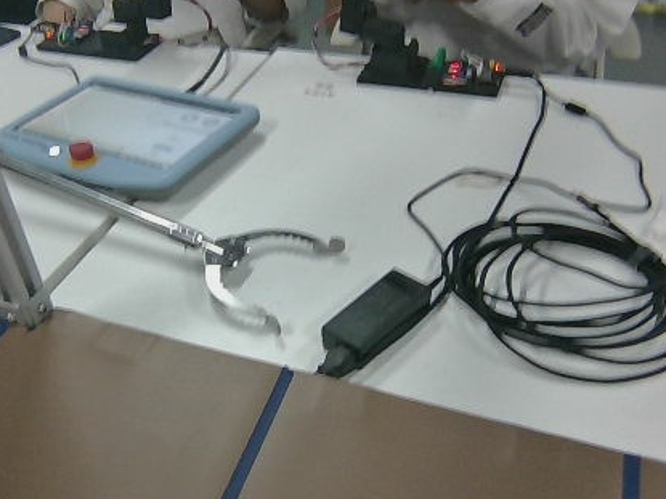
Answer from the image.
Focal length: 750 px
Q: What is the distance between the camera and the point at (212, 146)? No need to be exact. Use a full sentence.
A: Along the camera's viewing axis, the point at (212, 146) is 890 millimeters out.
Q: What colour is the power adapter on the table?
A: The power adapter is black.
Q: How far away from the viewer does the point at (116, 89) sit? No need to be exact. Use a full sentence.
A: The range from the camera to the point at (116, 89) is 1031 millimeters.
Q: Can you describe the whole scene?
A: A white table holds a tablet-like control panel, a grabber tool with open jaws, a power adapter and a large coil of cable. Small devices with wires and lights sit at the far side, where people in pale clothing are partly visible. In the foreground is a brown surface marked with strips of blue tape.
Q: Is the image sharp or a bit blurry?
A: A bit blurry
